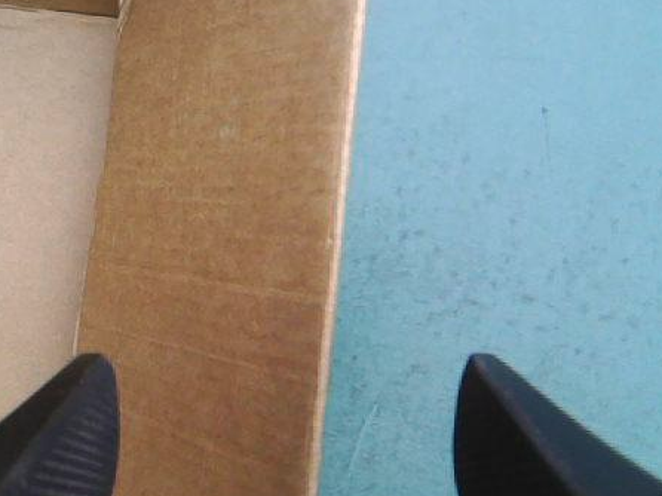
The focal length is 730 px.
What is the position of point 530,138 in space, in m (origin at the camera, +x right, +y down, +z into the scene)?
(0.074, -0.041, 0.280)

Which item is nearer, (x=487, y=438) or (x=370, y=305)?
(x=487, y=438)

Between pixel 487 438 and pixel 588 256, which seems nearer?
pixel 487 438

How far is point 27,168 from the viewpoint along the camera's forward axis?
25.3 cm

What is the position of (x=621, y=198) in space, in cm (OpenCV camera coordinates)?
(10.8, -1.9, 28.4)

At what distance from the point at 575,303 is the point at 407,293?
0.205 ft

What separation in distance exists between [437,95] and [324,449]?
5.37 inches

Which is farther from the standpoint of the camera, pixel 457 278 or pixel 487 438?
pixel 457 278

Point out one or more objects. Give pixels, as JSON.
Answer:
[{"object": "box", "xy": [226, 187]}]

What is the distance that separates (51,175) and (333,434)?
0.137 m

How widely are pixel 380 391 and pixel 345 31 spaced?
16.0cm

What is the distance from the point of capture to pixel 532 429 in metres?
0.097

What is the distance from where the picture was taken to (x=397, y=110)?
27.4cm

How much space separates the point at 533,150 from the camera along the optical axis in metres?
0.280

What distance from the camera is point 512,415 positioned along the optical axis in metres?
0.100

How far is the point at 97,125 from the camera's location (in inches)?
10.11

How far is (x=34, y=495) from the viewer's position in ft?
0.278

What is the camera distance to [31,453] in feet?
0.282
